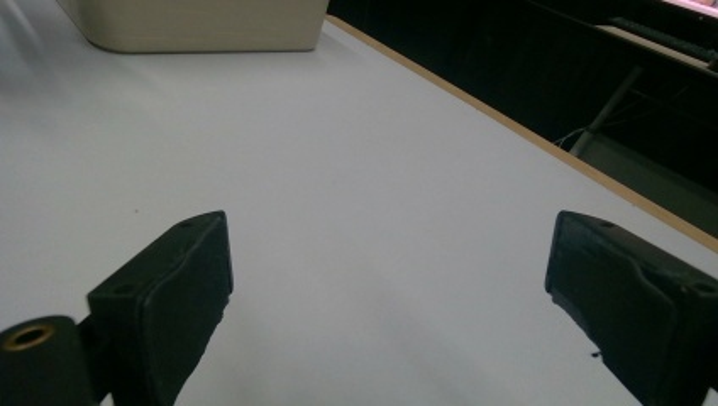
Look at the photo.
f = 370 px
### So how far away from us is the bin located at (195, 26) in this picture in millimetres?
approximately 343 millimetres

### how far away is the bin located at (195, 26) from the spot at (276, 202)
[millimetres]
approximately 224 millimetres

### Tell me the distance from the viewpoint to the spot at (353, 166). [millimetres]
approximately 284 millimetres

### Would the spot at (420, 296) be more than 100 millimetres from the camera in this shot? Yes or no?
yes

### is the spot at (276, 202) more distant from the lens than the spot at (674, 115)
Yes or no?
no

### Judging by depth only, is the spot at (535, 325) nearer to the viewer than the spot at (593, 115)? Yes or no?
yes

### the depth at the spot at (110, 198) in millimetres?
approximately 197 millimetres

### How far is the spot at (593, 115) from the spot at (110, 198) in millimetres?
approximately 1781 millimetres

